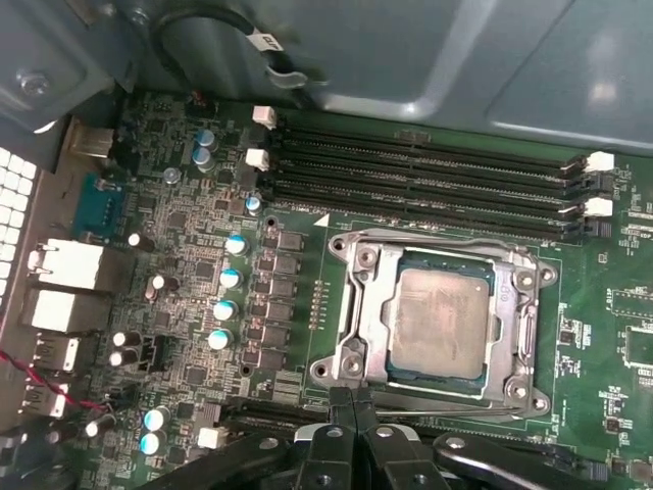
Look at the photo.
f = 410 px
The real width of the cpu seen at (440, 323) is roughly 4 centimetres.
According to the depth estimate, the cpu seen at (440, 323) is 17 centimetres from the camera.
